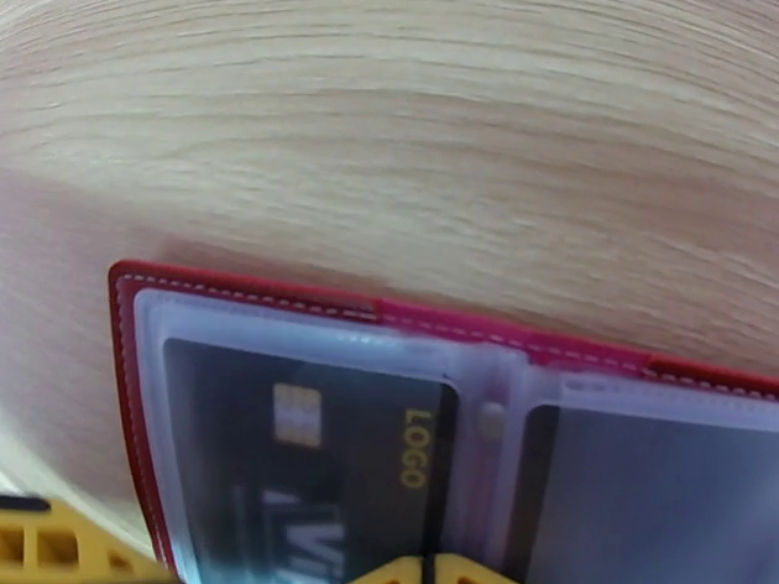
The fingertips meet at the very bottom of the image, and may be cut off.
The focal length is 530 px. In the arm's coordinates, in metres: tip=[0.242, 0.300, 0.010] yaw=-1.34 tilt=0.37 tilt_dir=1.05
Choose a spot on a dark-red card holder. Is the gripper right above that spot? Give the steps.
Dark-red card holder: pixel (129, 339)
Where the gripper would land: (440, 564)
Offset right in the image ~ -0.063 m
Offset up in the image ~ 0.043 m
Image right, in the arm's axes = (cos(yaw), sin(yaw)) = (cos(-1.34), sin(-1.34)) = (0.229, -0.973)
Image up, in the arm's axes = (-sin(yaw), cos(yaw)) = (0.973, 0.229)
Move = offset right * image right + offset up * image up = -0.063 * (0.229, -0.973) + 0.043 * (0.973, 0.229) = (0.027, 0.071) m
New position = tip + move = (0.242, 0.300) + (0.027, 0.071) = (0.269, 0.371) m
Distance to move = sqrt(0.027**2 + 0.071**2) = 0.076 m
Lined up (within 0.02 m)? 0.076 >= 0.02, so no
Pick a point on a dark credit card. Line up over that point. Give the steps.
Dark credit card: pixel (319, 475)
Where the gripper would land: (440, 564)
Offset right in the image ~ -0.019 m
Offset up in the image ~ 0.022 m
Image right, in the arm's axes = (cos(yaw), sin(yaw)) = (cos(-1.34), sin(-1.34)) = (0.229, -0.973)
Image up, in the arm's axes = (-sin(yaw), cos(yaw)) = (0.973, 0.229)
Move = offset right * image right + offset up * image up = -0.019 * (0.229, -0.973) + 0.022 * (0.973, 0.229) = (0.017, 0.024) m
New position = tip + move = (0.242, 0.300) + (0.017, 0.024) = (0.259, 0.324) m
Distance to move = sqrt(0.017**2 + 0.024**2) = 0.029 m
Lined up before moving (within 0.02 m)? 0.029 >= 0.02, so no
